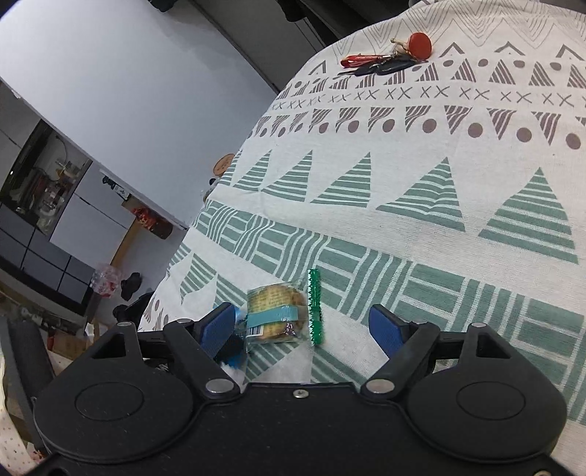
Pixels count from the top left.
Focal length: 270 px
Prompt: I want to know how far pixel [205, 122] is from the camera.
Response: Close to 122.4 centimetres.

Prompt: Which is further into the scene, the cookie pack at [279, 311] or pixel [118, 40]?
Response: Pixel [118, 40] is farther.

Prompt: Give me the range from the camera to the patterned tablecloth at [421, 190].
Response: It's about 19.4 centimetres away.

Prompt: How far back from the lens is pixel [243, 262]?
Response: 29.1 centimetres from the camera.

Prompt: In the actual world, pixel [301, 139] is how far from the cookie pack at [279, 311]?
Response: Best guess: 22.6 centimetres.

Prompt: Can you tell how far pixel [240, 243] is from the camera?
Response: That's 30.8 centimetres.

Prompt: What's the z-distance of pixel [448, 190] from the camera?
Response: About 17.9 centimetres from the camera.

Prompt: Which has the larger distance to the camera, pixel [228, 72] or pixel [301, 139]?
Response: I think pixel [228, 72].

